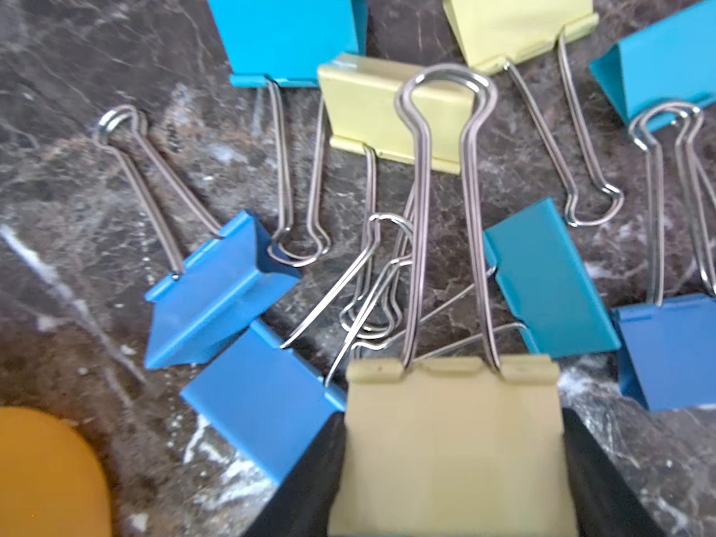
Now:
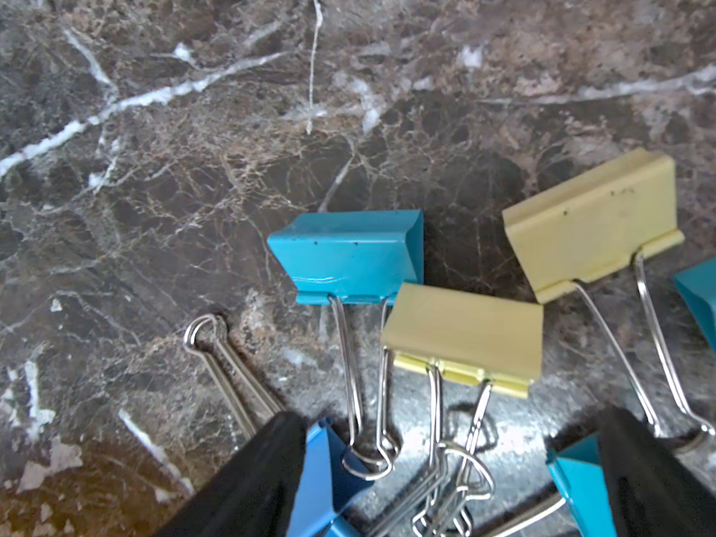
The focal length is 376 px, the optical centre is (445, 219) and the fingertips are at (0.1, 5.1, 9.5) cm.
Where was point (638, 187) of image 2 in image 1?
out of view
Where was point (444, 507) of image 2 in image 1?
[373, 299]
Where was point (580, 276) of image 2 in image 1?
[511, 55]
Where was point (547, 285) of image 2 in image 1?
[482, 61]
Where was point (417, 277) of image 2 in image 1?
[358, 49]
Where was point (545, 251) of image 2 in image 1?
[481, 14]
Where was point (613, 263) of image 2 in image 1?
[540, 44]
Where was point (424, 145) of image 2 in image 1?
out of view
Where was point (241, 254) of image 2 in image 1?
[171, 47]
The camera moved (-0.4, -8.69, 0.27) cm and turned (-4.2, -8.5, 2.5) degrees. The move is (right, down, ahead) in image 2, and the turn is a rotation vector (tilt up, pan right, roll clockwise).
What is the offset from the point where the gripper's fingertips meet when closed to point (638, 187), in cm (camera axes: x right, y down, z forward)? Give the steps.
Same point in image 1: out of view, so can't triangulate
Estimated depth ≈ 10.9 cm
Right of the camera = (x - centre x) × depth / focal length = (638 - 445) × 10.9 / 376 = 5.6 cm
Down from the camera = (y - centre y) × depth / focal length = (187 - 219) × 10.9 / 376 = -0.9 cm
From the fingertips = (right, down, depth) - fingertips = (5.6, -0.9, 10.9) - (0.1, 5.1, 9.5) = (5.5, -6.0, 1.4) cm
If I closed now, would that point be between the fingertips? no
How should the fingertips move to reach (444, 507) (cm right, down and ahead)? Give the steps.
Same point in image 1: (373, 299)
Lens distortion: small
Corrected for the turn = (373, 299) rotated by (4.2, 8.5, -2.5) degrees = (433, 271)
Parallax in y = 271 - 507 = -236 px
Pixels from centre = 271 - 219 = 52 px
Depth = (focal length × move down - pixels from centre × move ahead) / parallax = (376 × (-8.69) - 52 × 0.27) / (-236) = (-3267.44 - 14.04) / (-236) = -3281.48 / (-236) = 13.9 cm
Right of the camera ≈ 0.0 cm
Down from the camera ≈ 10.0 cm
From the fingertips = (right, down, depth) - fingertips = (0.0, 10.0, 13.9) - (0.1, 5.1, 9.5) = (-0.1, 4.9, 4.4) cm
If I closed now, would that point be between the fingertips? no
